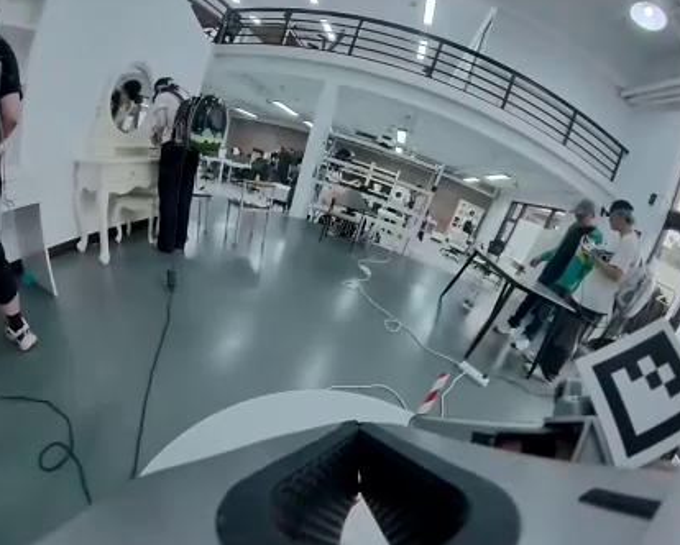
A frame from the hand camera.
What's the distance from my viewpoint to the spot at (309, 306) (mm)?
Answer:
2033 mm or so.
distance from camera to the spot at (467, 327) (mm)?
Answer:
Close to 2489 mm.
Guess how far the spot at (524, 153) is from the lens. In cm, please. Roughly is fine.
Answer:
I'd say 341 cm.
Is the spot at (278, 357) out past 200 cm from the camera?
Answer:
Nope.
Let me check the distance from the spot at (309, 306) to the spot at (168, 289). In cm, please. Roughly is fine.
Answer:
About 111 cm.
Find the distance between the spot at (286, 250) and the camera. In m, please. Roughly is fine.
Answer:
The depth is 3.09 m.
